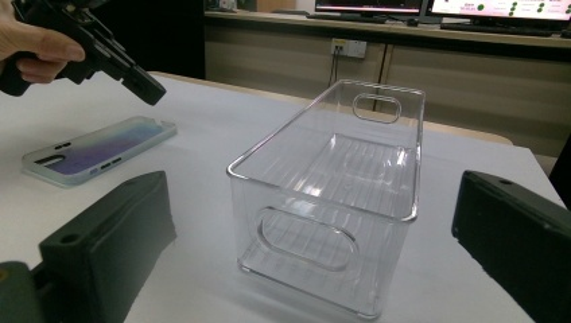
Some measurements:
the point at column 411, row 259 distance to camera:
20.6cm
Euclidean distance the point at column 467, row 275 to the point at column 276, row 39:
156.5cm
the point at column 276, row 39 depth from viewpoint:
156.9cm
